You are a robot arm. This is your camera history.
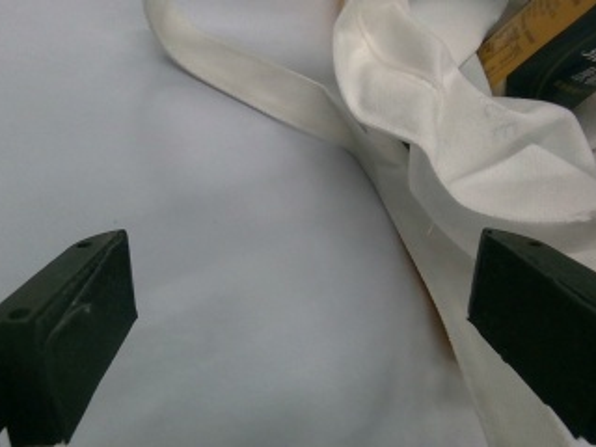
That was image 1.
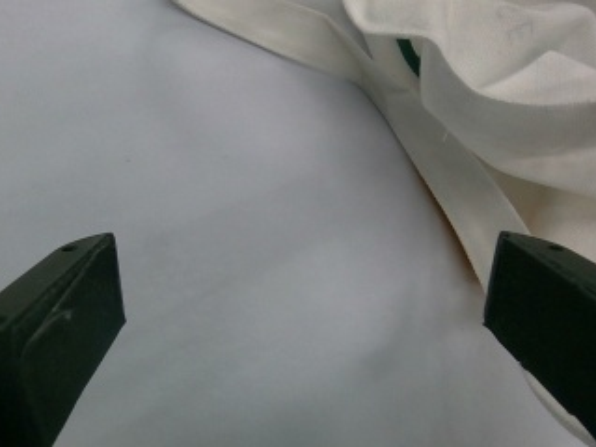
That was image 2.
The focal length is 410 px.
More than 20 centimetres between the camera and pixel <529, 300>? nope
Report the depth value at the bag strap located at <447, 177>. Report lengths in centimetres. From where the picture was taken, the bag strap located at <447, 177> is about 18 centimetres away.
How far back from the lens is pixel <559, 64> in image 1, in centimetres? Pixel <559, 64> in image 1 sits 18 centimetres from the camera.
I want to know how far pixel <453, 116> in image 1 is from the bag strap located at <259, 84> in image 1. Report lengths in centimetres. Going straight from pixel <453, 116> in image 1 to the bag strap located at <259, 84> in image 1 covers 9 centimetres.
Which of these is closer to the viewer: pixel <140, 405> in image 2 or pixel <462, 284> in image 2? Comparing how far pixel <140, 405> in image 2 and pixel <462, 284> in image 2 are from the camera, the nearer is pixel <140, 405> in image 2.
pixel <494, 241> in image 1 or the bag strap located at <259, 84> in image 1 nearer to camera Measured from the camera, the closer of pixel <494, 241> in image 1 and the bag strap located at <259, 84> in image 1 is pixel <494, 241> in image 1.
